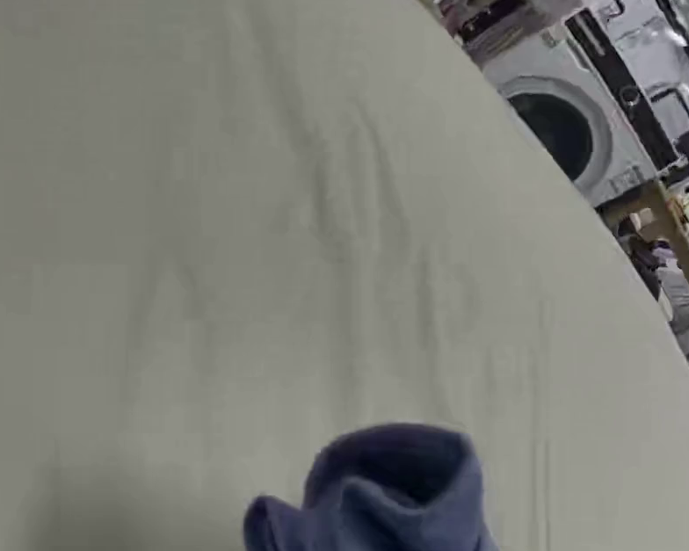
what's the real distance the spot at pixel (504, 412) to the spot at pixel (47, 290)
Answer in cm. 25.7
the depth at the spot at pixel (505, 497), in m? 0.247
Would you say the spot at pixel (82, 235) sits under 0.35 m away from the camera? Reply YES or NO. YES
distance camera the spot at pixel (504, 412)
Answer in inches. 11.4
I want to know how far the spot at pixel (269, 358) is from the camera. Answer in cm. 18.0
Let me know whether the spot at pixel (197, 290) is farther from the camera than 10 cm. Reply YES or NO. YES
